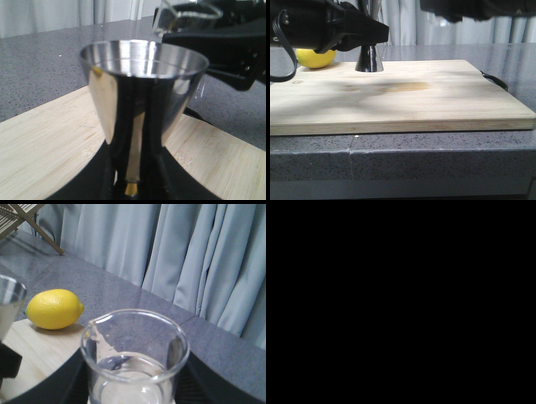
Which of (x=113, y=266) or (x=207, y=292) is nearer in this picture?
(x=207, y=292)

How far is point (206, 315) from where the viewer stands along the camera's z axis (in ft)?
1.854

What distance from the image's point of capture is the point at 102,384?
84 millimetres

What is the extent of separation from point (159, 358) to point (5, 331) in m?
0.119

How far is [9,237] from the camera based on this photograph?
0.919 meters

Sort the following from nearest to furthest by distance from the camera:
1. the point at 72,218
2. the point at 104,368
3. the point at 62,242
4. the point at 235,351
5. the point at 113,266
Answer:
the point at 104,368 → the point at 235,351 → the point at 113,266 → the point at 72,218 → the point at 62,242

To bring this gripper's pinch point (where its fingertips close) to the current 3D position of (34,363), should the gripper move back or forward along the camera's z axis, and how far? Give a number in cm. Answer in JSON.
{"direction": "forward", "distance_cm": 15.4}

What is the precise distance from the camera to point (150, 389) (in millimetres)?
80

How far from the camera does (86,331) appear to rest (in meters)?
0.104

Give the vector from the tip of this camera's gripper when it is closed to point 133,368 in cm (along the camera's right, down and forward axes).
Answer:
(-0.2, 1.1, 1.1)

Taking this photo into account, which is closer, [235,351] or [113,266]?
[235,351]

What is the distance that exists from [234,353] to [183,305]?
0.199 meters

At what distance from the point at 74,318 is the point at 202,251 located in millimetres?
365

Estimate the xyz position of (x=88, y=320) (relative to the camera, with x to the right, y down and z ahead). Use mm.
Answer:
(-97, 45, 429)

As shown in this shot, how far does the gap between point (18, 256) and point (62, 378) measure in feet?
2.478

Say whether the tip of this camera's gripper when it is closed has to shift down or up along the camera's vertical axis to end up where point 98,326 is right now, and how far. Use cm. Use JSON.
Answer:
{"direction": "up", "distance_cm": 1.8}

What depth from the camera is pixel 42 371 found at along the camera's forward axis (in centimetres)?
26.4

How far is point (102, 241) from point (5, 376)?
645 mm

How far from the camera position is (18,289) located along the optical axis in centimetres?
14.9

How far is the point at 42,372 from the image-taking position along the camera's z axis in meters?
0.262

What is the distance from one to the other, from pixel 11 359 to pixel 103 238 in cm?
64.6

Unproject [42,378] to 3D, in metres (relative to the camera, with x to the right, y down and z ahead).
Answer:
(-0.114, 0.097, 0.254)

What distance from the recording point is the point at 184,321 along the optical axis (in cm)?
52.2

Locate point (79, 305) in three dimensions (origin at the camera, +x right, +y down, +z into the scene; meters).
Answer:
(-0.092, 0.009, 0.344)

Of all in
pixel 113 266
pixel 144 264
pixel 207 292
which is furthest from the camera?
pixel 113 266

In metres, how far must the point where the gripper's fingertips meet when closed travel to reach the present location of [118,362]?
0.014

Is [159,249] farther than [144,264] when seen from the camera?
No
